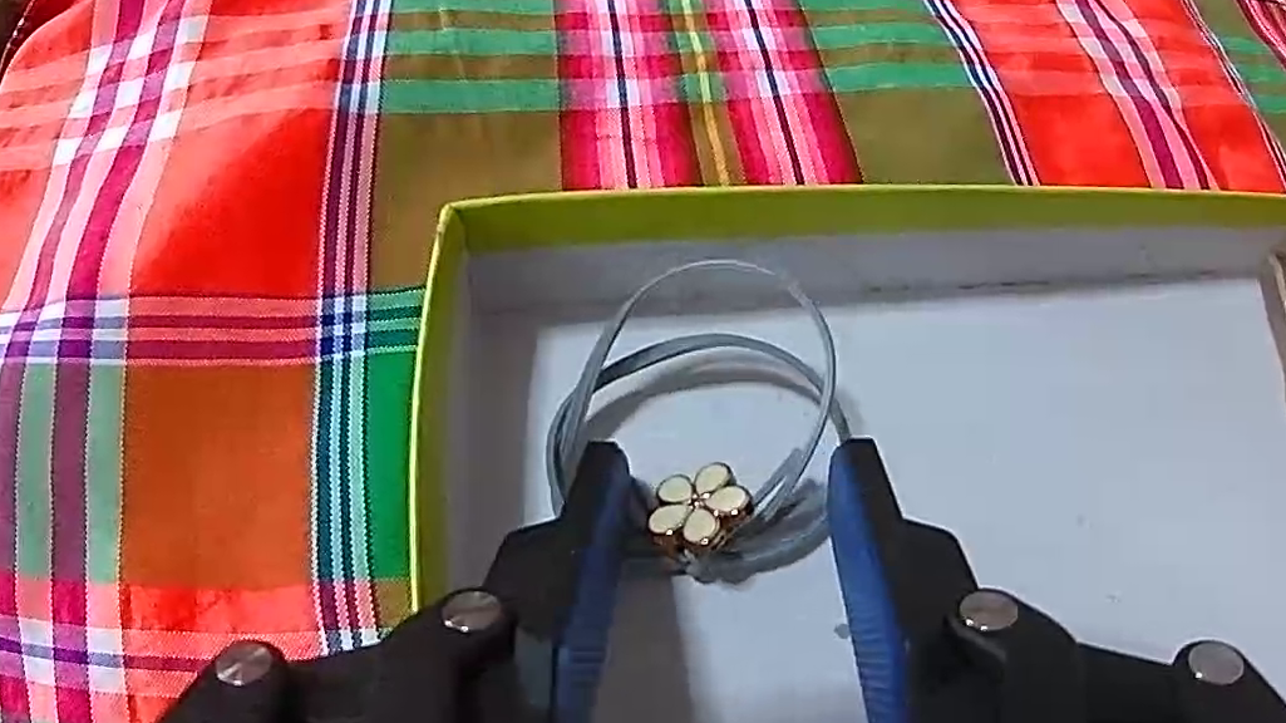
<question>In terms of width, is the cream flower charm smaller than 4 cm?</question>
<answer>Yes.</answer>
<question>Taking the plaid cloth at (154,446) as the fixed target, in which direction, right or left, must the cream flower charm travel within the frame?</question>
<answer>Left.</answer>
